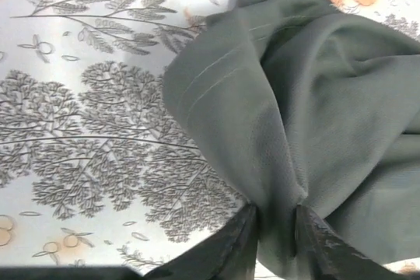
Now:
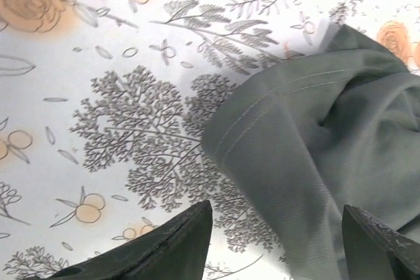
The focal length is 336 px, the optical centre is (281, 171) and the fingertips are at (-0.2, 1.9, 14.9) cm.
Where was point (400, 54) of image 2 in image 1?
out of view
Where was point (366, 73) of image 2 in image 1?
[288, 25]
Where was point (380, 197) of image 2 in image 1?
[334, 156]
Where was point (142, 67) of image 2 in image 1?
[16, 70]
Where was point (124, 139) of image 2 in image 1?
[17, 153]
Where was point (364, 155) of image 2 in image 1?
[304, 116]
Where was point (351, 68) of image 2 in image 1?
[268, 22]
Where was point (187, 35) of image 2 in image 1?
[62, 24]
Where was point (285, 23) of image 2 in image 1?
out of view
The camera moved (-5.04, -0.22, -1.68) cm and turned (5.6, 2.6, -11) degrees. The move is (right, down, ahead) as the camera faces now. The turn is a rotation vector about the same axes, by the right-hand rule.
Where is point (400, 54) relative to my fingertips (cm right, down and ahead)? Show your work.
Same point in image 1: out of view, so can't triangulate
Estimated depth ~ 27.3 cm
Right of the camera = (x - centre x) * depth / focal length = (400 - 281) * 27.3 / 336 = 9.7 cm
Down from the camera = (y - centre y) * depth / focal length = (54 - 171) * 27.3 / 336 = -9.5 cm
Offset = (right, down, depth) - fingertips = (9.7, -9.5, 27.3) - (-0.2, 1.9, 14.9) = (9.9, -11.4, 12.4) cm
Is that point where the fingertips would close? no
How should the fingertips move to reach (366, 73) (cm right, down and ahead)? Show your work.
Same point in image 1: (288, 25)
Lens distortion: small
With the camera's turn undone = (288, 25) rotated by (-5.6, -2.6, 11) degrees = (296, 65)
Parallax in x = 296 - 366 = -70 px
Pixels from centre = 296 - 281 = 15 px
Depth = (focal length * move right - pixels from centre * move ahead) / parallax = (336 * (-5.04) - 15 * (-1.68)) / (-70) = (-1693.44 - (-25.2)) / (-70) = -1668.24 / (-70) = 23.8 cm
Right of the camera = (x - centre x) * depth / focal length = (366 - 281) * 23.8 / 336 = 6.0 cm
Down from the camera = (y - centre y) * depth / focal length = (73 - 171) * 23.8 / 336 = -6.9 cm
Offset = (right, down, depth) - fingertips = (6.0, -6.9, 23.8) - (-0.2, 1.9, 14.9) = (6.2, -8.8, 8.9) cm
Is that point where the fingertips would close? no
